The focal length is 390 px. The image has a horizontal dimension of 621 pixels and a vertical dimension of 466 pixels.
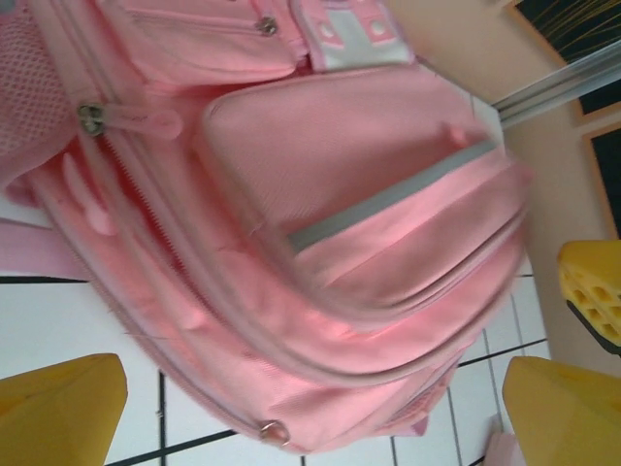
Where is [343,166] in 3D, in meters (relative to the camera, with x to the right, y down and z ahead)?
(0.019, -0.038, 0.211)

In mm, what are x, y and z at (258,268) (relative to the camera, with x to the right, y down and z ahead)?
(-23, 15, 175)

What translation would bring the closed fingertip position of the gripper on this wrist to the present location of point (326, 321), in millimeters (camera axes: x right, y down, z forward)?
(7, 7, 88)

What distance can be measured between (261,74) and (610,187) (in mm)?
635

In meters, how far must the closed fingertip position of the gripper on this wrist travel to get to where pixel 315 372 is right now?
0.084

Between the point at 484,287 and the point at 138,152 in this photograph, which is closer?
the point at 138,152

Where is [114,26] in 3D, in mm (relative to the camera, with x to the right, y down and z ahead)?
(-88, -94, 172)

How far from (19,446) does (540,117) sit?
809mm

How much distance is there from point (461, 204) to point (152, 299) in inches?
7.26

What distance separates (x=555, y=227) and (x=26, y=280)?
72.2 centimetres

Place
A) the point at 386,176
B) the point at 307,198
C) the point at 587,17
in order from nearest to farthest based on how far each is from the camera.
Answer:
the point at 307,198
the point at 386,176
the point at 587,17

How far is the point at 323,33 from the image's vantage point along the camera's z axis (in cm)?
27.7

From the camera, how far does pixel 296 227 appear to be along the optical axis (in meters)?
0.178

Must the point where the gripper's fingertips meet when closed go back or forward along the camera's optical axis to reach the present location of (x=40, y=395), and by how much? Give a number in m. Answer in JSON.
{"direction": "back", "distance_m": 0.023}

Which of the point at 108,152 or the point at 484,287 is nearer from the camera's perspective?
the point at 108,152

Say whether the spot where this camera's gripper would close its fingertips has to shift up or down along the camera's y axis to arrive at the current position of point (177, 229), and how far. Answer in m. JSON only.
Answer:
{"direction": "up", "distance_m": 0.037}

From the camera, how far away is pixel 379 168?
0.222m

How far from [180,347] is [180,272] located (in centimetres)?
4.1

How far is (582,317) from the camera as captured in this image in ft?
0.768

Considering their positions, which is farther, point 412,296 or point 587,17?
point 587,17

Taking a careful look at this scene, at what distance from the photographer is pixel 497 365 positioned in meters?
0.482

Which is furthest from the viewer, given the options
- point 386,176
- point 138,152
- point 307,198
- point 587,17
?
point 587,17

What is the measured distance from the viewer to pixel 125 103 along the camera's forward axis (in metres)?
0.168

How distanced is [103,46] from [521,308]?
60.1cm

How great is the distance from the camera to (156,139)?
0.169 meters

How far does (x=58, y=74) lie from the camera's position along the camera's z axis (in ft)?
0.519

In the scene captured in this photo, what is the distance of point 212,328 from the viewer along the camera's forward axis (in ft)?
0.570
